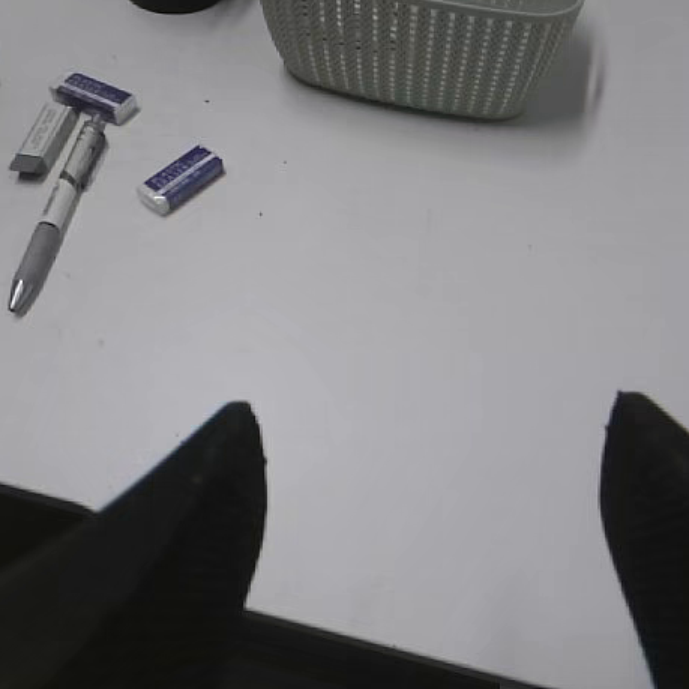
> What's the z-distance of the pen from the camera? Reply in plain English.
Its depth is about 40.5 centimeters.
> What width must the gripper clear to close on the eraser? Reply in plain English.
I'd say 2.2 centimeters.
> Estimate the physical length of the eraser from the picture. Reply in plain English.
I make the eraser about 5.0 centimeters.
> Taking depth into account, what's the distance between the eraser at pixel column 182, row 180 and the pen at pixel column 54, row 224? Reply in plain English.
Around 7.1 centimeters, point to point.
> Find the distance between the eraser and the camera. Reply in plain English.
It's about 42.8 centimeters away.
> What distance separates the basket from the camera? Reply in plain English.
About 43.7 centimeters from the camera.
